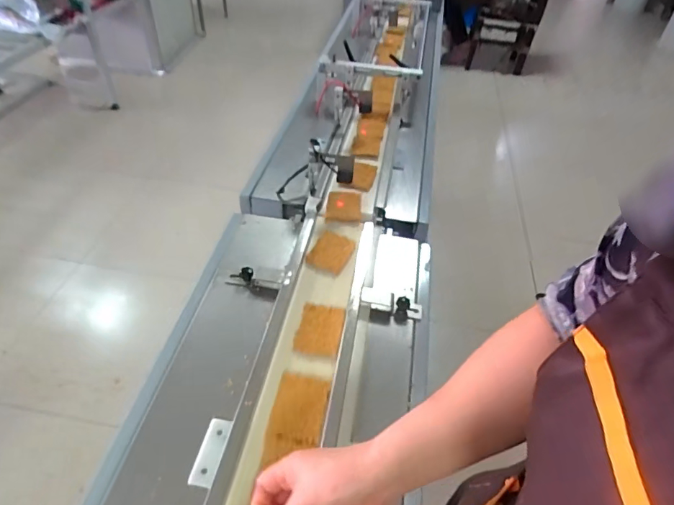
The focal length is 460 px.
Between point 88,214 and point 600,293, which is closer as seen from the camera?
point 600,293

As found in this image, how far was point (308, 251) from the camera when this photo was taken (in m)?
0.850

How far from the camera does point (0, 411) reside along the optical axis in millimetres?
1270

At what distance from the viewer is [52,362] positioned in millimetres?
1458

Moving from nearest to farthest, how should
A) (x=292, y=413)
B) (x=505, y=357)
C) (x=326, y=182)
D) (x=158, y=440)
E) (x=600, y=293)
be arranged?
1. (x=600, y=293)
2. (x=505, y=357)
3. (x=292, y=413)
4. (x=158, y=440)
5. (x=326, y=182)

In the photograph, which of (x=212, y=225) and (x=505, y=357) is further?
(x=212, y=225)

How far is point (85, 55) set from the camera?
7.543ft

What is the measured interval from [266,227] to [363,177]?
0.893 ft

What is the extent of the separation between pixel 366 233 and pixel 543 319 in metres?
0.486

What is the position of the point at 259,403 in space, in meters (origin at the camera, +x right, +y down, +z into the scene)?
(-0.103, 0.200, 0.613)

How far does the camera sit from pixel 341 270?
80.7 cm

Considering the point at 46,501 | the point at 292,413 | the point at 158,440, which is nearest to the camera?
the point at 292,413

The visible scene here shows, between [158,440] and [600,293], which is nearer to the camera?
[600,293]

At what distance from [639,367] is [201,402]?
2.409 ft

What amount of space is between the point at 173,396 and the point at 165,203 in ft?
4.049

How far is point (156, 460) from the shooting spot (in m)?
0.777

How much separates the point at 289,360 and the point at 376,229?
12.98 inches

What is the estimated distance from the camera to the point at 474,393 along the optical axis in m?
0.406

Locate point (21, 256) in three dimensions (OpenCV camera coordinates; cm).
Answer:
(-119.1, 1.5, 173.3)

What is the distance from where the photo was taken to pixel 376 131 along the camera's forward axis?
3.843 ft

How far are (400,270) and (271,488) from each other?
466 mm

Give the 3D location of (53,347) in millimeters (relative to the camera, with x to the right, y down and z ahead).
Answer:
(-943, 314, 1527)

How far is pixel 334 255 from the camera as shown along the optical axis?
837mm
